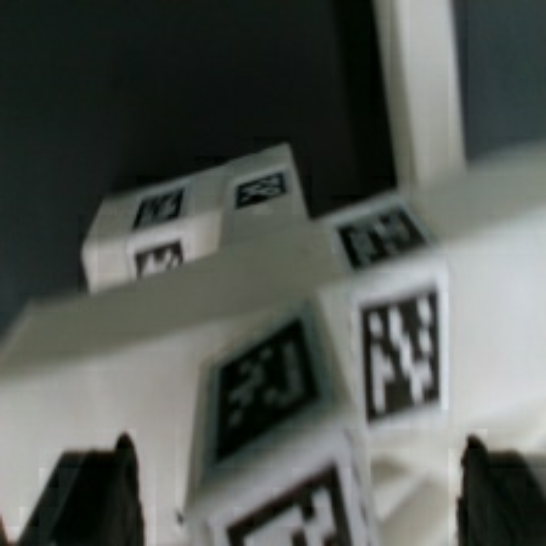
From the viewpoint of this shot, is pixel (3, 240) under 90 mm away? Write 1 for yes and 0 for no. 0
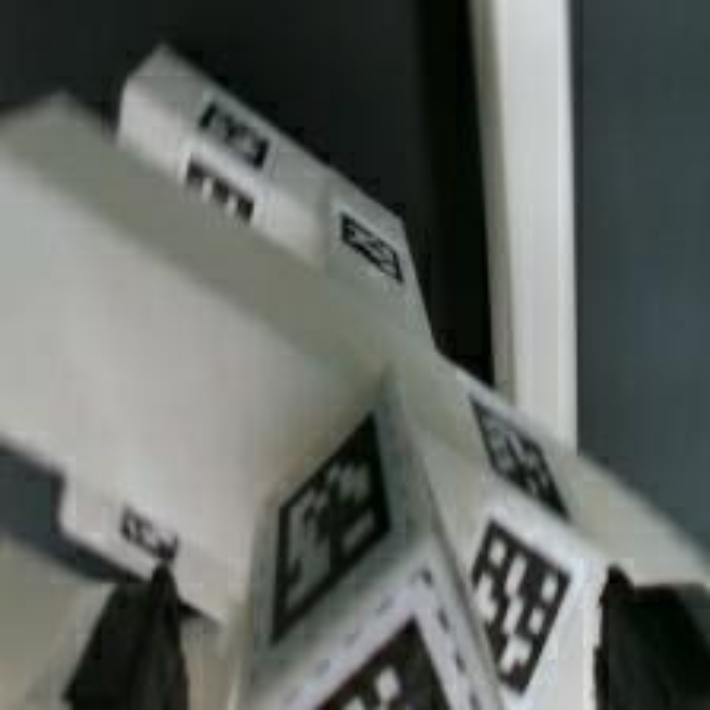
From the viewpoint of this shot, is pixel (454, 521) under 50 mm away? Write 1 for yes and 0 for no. 0
